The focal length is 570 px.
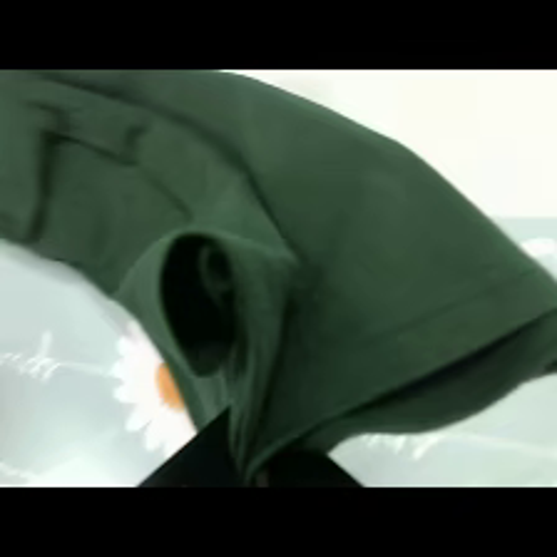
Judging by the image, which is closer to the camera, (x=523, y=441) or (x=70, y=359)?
(x=523, y=441)

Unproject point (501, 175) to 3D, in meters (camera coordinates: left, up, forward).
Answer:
(-0.142, 0.073, 0.312)

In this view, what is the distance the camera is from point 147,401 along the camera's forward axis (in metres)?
0.454

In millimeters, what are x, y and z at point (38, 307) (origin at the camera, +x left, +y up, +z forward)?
(171, 2, 481)

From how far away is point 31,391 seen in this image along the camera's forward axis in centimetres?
51.0

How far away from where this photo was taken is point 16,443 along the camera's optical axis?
52.8 centimetres

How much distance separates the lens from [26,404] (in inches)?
20.27

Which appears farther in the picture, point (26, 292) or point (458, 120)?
point (26, 292)

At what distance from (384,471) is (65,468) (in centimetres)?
28.7

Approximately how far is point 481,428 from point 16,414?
0.394m

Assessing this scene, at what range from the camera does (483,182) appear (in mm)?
317

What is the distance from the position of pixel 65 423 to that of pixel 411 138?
0.363 metres

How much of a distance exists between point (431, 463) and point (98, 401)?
0.882ft

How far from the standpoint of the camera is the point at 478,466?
341 millimetres

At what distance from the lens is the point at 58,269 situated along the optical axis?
18.06 inches

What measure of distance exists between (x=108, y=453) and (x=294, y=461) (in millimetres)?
369

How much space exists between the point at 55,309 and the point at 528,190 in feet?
1.173

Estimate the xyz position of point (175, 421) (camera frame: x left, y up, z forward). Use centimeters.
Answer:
(5.2, -8.7, 44.4)

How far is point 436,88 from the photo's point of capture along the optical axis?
319mm

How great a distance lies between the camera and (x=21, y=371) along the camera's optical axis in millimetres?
509

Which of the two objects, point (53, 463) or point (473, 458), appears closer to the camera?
point (473, 458)
